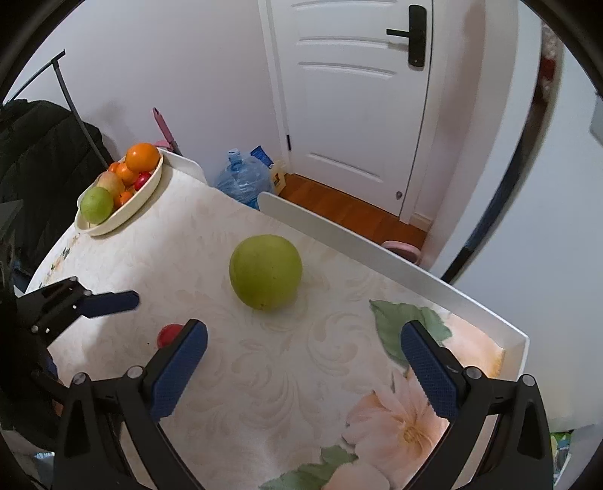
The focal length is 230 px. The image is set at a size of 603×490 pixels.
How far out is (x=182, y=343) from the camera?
3.28 inches

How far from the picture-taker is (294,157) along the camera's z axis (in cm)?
137.3

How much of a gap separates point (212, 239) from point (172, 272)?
5.4 cm

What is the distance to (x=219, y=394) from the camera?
0.455 ft

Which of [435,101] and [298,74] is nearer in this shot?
[435,101]

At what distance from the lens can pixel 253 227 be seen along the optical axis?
0.226m

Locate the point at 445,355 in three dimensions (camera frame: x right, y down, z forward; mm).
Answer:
(57, 39, 72)

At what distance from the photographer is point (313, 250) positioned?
199 millimetres

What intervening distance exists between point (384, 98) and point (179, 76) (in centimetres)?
85.1

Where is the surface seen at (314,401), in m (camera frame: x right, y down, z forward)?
(0.008, 0.097, 0.133)

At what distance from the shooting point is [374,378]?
0.138 metres

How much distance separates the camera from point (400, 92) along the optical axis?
0.684m

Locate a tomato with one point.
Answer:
(169, 336)

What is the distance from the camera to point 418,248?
1.071 m

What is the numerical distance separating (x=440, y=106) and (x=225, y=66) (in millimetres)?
929

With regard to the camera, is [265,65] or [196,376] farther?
[265,65]

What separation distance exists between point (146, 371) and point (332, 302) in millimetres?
138
